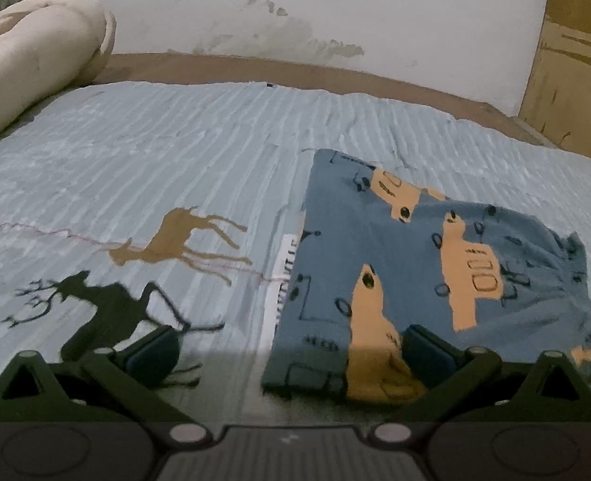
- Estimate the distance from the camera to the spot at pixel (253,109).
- 48.0 cm
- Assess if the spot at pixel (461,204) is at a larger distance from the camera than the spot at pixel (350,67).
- no
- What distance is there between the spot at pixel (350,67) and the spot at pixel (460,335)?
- 136.8 cm
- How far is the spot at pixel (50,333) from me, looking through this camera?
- 12.9 cm
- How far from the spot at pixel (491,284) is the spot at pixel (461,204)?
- 7.5 cm
